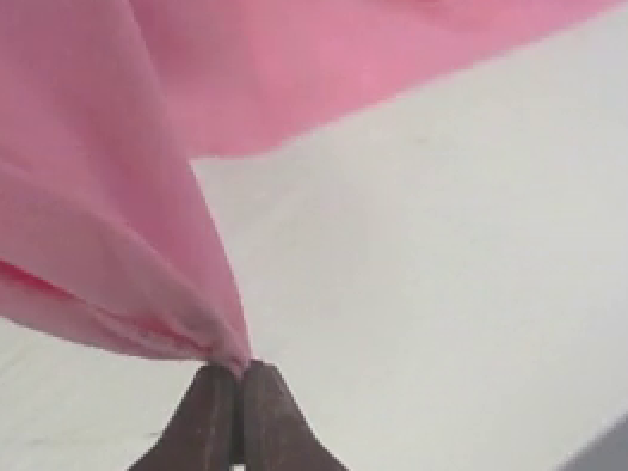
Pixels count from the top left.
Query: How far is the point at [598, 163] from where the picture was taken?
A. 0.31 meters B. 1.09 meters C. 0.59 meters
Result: A
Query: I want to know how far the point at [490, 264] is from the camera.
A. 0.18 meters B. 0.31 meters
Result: B
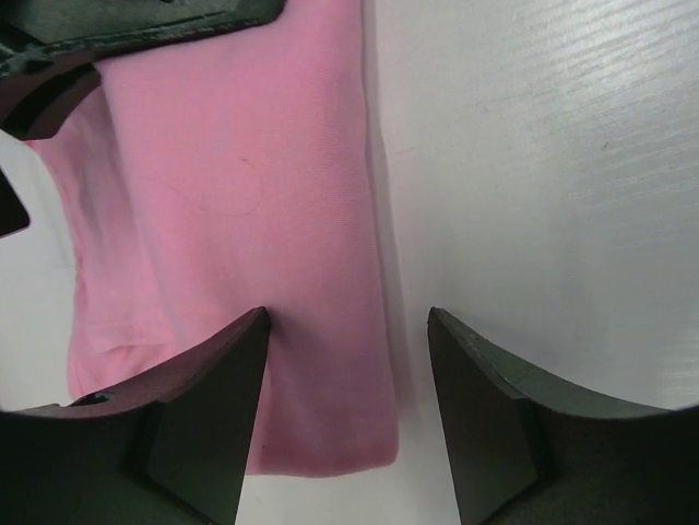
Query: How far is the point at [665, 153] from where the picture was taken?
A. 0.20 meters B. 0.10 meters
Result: B
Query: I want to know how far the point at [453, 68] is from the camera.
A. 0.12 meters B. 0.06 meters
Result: A
